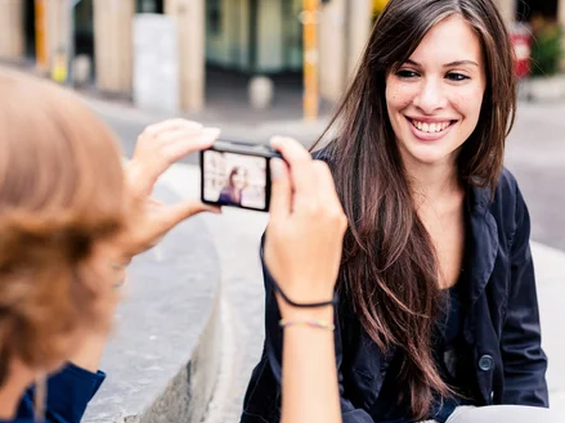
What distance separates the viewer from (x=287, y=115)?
1664cm

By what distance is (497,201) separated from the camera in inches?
96.2

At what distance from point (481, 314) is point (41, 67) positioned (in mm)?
19544

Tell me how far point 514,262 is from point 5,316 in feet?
5.26

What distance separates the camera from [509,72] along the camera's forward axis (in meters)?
2.35

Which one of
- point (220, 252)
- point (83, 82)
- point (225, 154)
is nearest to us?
point (225, 154)

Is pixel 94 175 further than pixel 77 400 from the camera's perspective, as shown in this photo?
No

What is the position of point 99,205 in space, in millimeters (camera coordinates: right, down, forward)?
(-196, -7, 1112)

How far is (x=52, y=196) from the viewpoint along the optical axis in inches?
42.2

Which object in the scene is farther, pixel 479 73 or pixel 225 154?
pixel 479 73

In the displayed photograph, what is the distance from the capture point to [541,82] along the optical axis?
17.9 meters

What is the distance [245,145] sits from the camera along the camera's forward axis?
1.53 metres

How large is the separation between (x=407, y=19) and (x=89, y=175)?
128 cm

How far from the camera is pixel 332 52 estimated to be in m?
17.8

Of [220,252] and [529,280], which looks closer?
[529,280]

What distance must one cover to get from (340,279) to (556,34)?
16.8m

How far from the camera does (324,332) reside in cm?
140

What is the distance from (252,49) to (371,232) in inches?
771

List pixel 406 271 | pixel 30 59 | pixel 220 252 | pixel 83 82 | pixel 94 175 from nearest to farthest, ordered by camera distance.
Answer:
pixel 94 175 < pixel 406 271 < pixel 220 252 < pixel 83 82 < pixel 30 59

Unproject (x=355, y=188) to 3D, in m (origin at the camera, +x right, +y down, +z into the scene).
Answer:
(0.16, -0.05, 2.23)

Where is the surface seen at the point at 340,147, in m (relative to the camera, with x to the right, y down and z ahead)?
(0.13, -0.14, 2.27)

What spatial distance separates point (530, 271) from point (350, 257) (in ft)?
1.84

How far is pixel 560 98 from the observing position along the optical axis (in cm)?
1821
